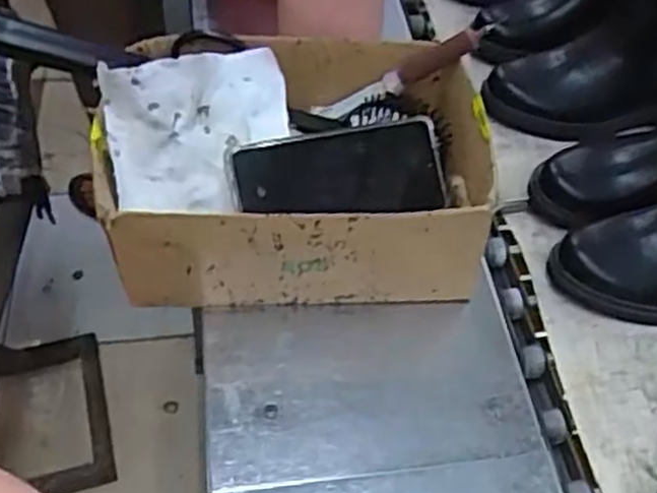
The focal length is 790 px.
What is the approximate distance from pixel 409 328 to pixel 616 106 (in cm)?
35.1

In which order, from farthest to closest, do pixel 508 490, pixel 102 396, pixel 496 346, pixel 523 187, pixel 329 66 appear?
pixel 102 396
pixel 523 187
pixel 329 66
pixel 496 346
pixel 508 490

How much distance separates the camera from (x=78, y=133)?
1775 mm

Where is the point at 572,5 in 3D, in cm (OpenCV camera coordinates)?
(26.3, -26.0, 84.5)

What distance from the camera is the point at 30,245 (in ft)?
4.962

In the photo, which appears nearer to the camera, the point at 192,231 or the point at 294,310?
the point at 192,231

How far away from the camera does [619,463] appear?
56.1 cm

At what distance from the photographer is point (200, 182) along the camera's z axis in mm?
604

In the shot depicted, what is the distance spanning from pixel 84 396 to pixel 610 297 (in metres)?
0.991

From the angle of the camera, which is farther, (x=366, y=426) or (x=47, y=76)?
(x=47, y=76)

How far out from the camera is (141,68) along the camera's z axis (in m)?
0.570

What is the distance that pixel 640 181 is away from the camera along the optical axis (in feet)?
2.289

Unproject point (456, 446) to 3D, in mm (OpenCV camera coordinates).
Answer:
(88, 137, 534)

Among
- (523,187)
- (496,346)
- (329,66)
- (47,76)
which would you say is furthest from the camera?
(47,76)

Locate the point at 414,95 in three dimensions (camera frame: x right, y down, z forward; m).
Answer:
(0.074, -0.128, 0.671)

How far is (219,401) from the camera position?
552mm

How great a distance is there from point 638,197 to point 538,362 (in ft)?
0.597

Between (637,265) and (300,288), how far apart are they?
281 millimetres

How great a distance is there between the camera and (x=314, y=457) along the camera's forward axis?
52.8 cm

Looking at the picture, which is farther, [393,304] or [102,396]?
[102,396]

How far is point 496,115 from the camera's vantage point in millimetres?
797

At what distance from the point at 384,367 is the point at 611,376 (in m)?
0.185

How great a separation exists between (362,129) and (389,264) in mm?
118
